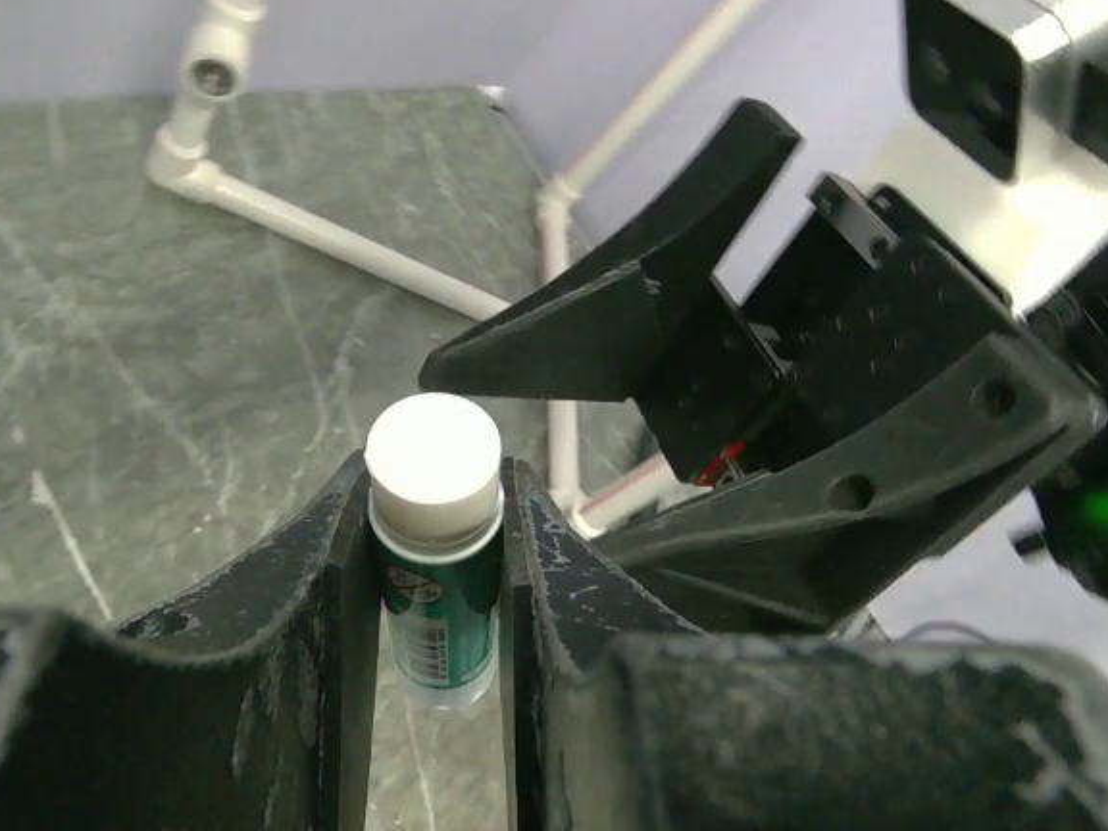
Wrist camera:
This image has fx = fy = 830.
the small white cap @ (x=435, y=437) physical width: 0.017 meters
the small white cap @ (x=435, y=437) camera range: 0.110 meters
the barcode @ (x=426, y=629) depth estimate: 0.130 meters
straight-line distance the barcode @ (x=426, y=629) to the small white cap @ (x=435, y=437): 0.037 meters
